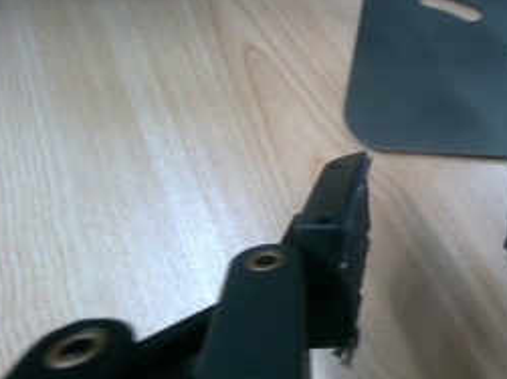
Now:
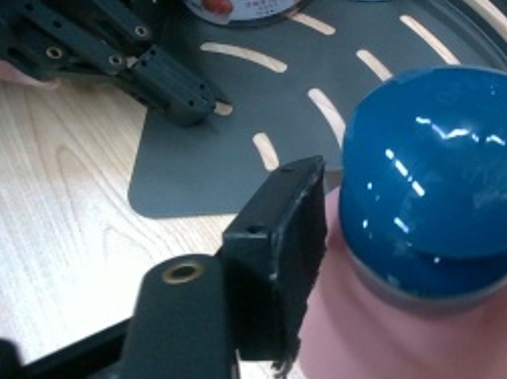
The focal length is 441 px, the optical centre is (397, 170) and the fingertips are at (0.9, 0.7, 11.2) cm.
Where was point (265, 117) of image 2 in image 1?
out of view
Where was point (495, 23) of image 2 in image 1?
out of view
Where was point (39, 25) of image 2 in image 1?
out of view
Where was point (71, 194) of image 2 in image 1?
[264, 108]
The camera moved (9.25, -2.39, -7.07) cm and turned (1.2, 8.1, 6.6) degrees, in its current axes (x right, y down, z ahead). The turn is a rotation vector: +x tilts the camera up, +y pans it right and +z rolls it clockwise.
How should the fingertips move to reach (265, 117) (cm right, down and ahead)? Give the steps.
Same point in image 1: out of view, so can't triangulate
Estimated depth: about 24.1 cm
Right of the camera = (x - centre x) * depth / focal length = (265 - 397) * 24.1 / 441 = -7.2 cm
Down from the camera = (y - centre y) * depth / focal length = (117 - 170) * 24.1 / 441 = -2.9 cm
Offset = (right, down, depth) - fingertips = (-7.2, -2.9, 24.1) - (0.9, 0.7, 11.2) = (-8.1, -3.6, 12.9) cm
If I closed now, would that point be between the fingertips? no
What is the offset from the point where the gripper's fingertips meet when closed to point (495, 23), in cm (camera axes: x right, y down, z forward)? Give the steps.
Same point in image 1: out of view, so can't triangulate
Estimated depth: about 27.1 cm
Right of the camera = (x - centre x) * depth / focal length = (495 - 397) * 27.1 / 441 = 6.0 cm
Down from the camera = (y - centre y) * depth / focal length = (23 - 170) * 27.1 / 441 = -9.0 cm
Offset = (right, down, depth) - fingertips = (6.0, -9.0, 27.1) - (0.9, 0.7, 11.2) = (5.1, -9.7, 15.9) cm
If I closed now, would that point be between the fingertips? no
